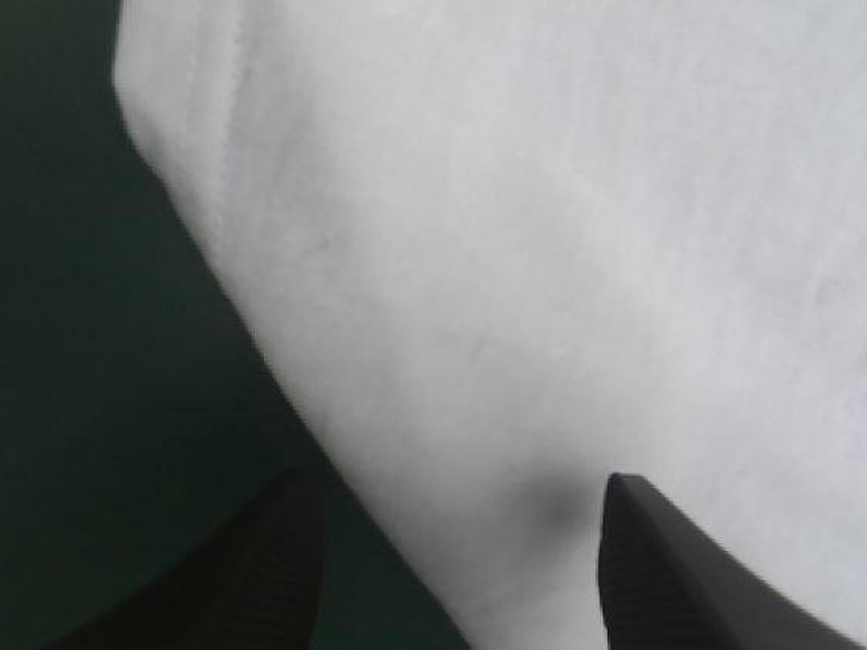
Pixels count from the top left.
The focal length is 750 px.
Which side would I find the white fabric seen at <535, 244> on relative to my fingers, left or right?
Answer: Right
From where this photo was taken, how far away is the white fabric seen at <535, 244>?
Answer: Approximately 128 mm
